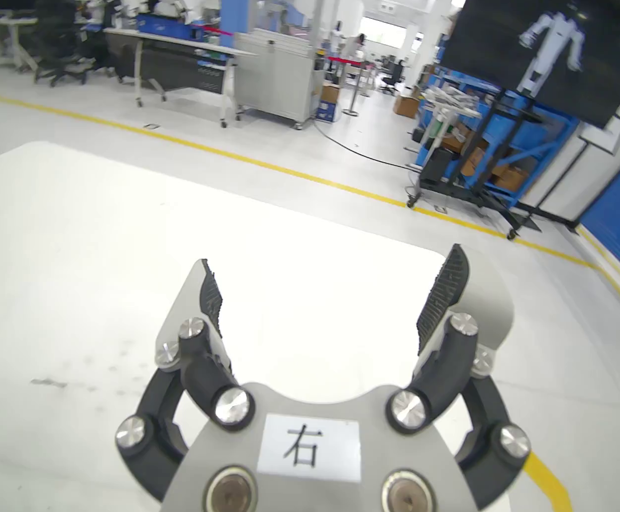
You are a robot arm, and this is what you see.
farther from camera (point (86,91) vs point (475,219)): Point (86,91).
point (77,116) depth estimate: 2.17 meters.
depth at point (291,8): 2.44 meters.
more distant of point (296,335) / point (293,41): Point (293,41).
point (291,8) to point (293,41) dist: 0.41 meters.
estimated 3D distance, point (475,219) to point (204,58): 3.16 meters.
estimated depth of point (204,58): 2.27 meters.
